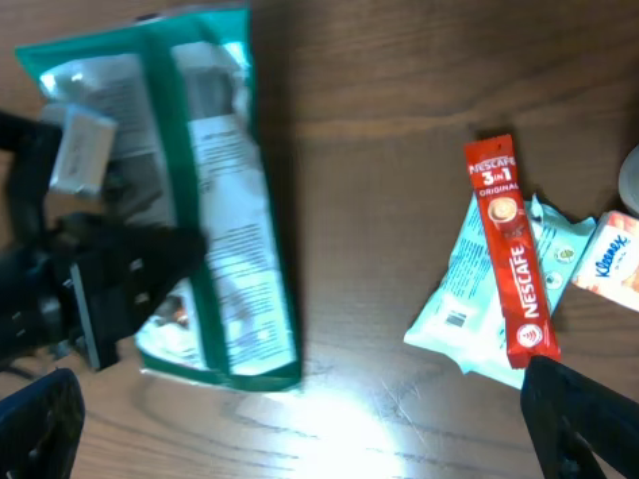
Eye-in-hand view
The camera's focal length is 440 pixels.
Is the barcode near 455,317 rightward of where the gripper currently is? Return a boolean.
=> true
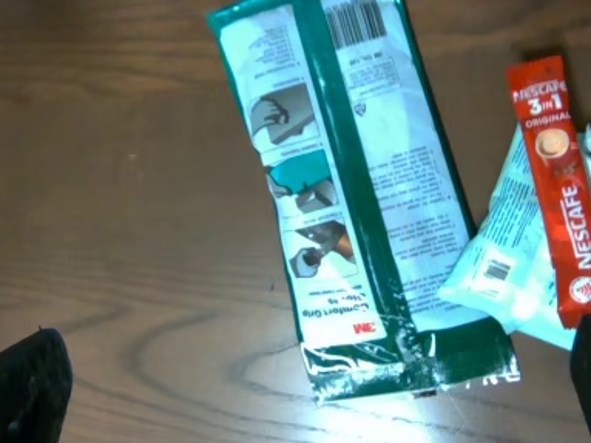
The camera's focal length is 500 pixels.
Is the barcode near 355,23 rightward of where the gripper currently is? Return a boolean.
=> true
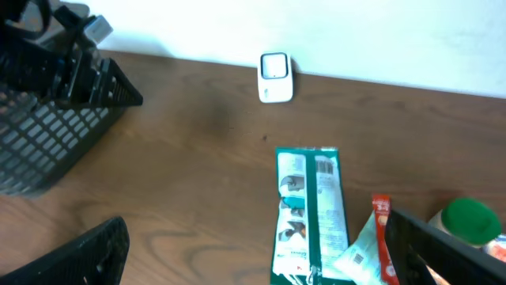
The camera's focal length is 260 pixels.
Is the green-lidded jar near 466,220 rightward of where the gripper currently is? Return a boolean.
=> true
